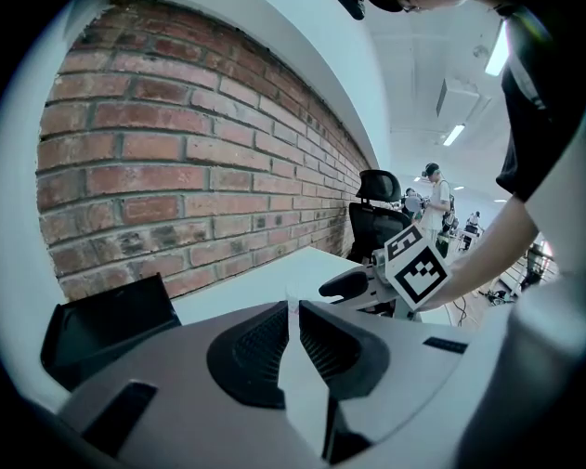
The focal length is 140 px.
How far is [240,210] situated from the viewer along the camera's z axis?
36.1 centimetres

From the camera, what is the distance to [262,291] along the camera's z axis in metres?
0.351

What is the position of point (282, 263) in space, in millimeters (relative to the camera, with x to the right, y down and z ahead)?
(-37, 105, 503)

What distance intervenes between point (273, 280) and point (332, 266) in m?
0.241

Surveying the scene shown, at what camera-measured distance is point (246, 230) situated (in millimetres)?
391

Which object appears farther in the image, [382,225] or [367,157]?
[367,157]

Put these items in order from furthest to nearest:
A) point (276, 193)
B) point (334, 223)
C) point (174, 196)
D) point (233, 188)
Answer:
point (334, 223) > point (276, 193) > point (233, 188) > point (174, 196)

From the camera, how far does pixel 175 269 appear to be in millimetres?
252

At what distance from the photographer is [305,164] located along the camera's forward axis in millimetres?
535

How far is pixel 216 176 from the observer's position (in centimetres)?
28.6

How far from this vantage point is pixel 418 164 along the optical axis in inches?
119.83

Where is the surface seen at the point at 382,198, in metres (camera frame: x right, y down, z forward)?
(0.517, -0.210, 0.720)

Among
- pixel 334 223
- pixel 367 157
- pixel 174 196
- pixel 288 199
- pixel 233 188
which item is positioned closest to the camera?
pixel 174 196

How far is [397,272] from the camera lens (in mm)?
130

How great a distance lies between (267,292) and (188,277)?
0.201 metres

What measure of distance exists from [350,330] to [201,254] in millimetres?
344

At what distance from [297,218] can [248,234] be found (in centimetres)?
24.2

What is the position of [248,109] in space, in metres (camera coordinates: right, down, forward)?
(-0.118, -0.330, 0.286)

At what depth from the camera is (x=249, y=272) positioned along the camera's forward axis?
16.56 inches

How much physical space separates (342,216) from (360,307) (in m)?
0.947

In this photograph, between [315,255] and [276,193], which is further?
[315,255]

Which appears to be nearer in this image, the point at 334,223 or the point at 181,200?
the point at 181,200

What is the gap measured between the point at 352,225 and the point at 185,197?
1077 millimetres
